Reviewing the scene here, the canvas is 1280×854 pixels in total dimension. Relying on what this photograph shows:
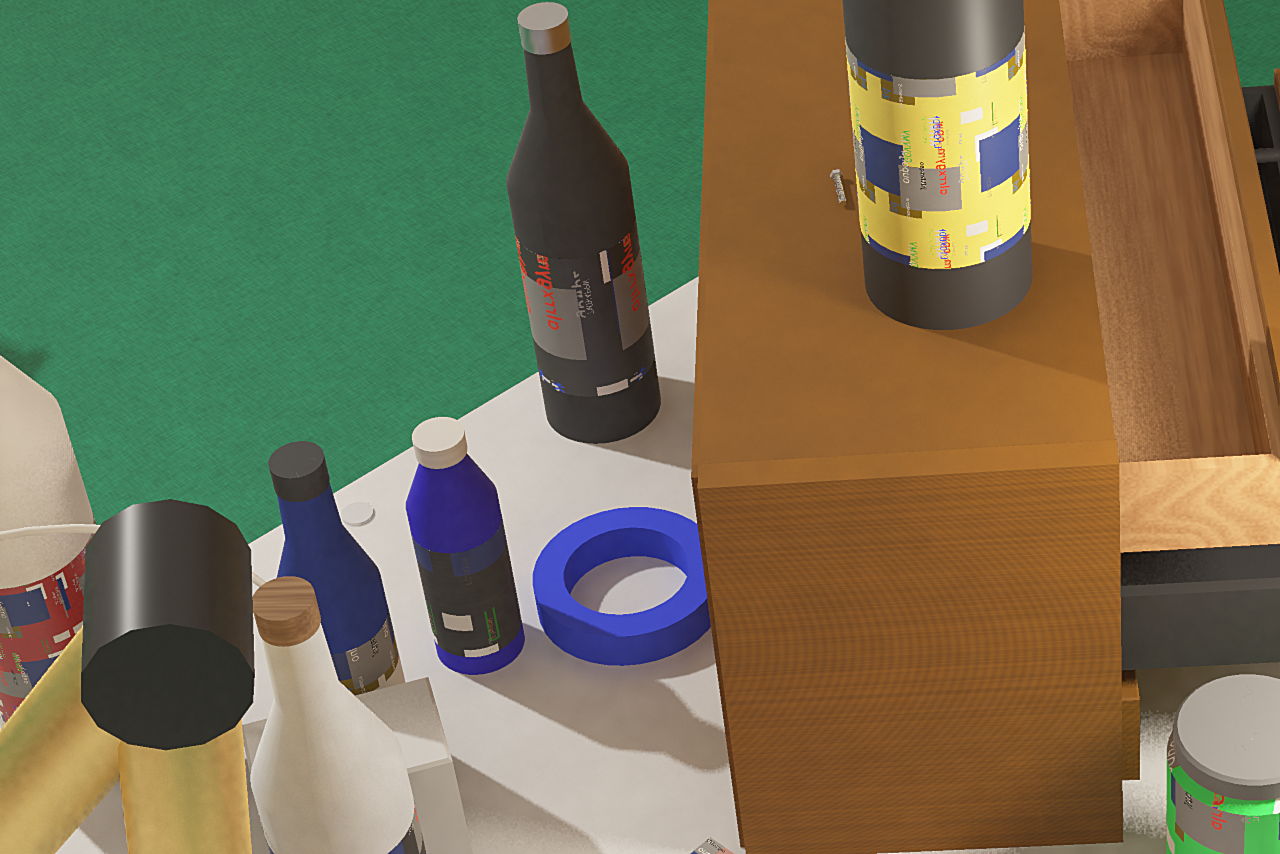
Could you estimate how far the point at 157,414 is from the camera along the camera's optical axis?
3277mm

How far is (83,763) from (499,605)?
535 mm

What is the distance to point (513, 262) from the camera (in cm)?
341.7

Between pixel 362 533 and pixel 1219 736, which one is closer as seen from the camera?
pixel 1219 736

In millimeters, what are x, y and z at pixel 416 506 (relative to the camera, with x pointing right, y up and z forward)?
(-128, -45, 1709)

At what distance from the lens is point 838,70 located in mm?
1734

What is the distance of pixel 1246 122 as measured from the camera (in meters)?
1.685

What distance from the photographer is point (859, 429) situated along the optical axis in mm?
1490

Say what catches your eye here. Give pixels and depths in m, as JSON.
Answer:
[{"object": "bottle", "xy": [323, 745], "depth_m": 1.435}]

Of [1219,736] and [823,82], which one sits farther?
[823,82]

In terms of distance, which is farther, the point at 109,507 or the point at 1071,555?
the point at 109,507

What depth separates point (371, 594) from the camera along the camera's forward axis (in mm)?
1633

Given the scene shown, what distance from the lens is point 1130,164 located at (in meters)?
1.771

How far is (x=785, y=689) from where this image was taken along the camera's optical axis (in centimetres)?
155.7

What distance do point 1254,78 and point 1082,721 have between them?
2105 millimetres

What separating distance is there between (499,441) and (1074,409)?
551mm

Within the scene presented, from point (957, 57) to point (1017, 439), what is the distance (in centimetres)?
19.0

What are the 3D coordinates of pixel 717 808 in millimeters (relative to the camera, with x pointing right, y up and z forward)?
(43, -214, 1676)
